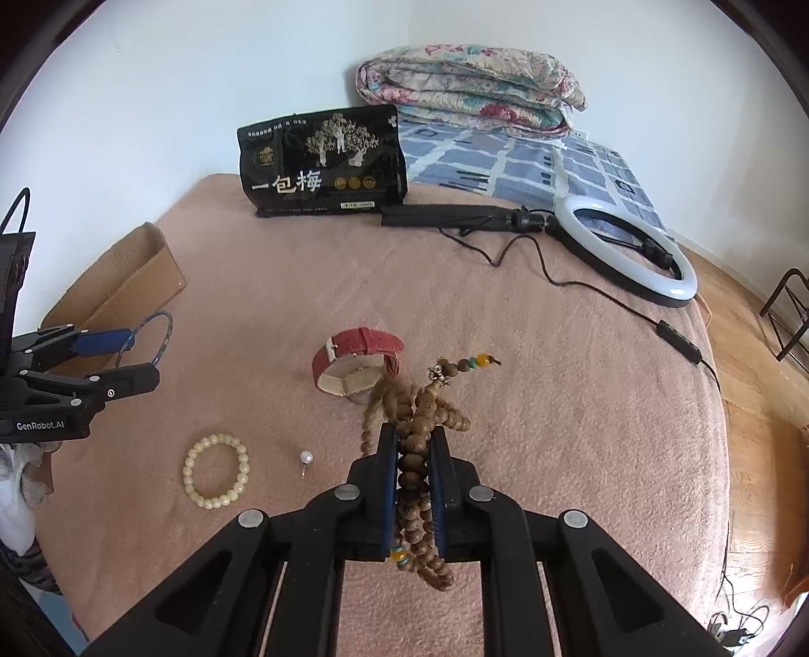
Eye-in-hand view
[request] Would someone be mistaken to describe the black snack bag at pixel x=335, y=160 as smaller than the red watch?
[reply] yes
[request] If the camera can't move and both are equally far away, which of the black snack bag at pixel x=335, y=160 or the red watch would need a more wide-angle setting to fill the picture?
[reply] the black snack bag
